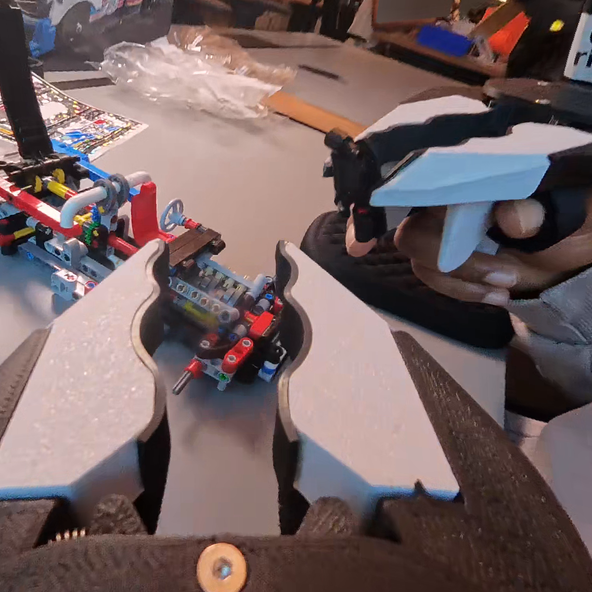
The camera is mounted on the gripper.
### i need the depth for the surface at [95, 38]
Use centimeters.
58.2 centimeters

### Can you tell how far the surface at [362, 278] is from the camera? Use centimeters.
34.7 centimeters

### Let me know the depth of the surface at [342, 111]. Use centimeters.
72.3 centimeters

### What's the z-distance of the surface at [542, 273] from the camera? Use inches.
10.4 inches

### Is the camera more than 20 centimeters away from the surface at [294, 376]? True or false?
false

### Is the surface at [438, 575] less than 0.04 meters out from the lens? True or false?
false

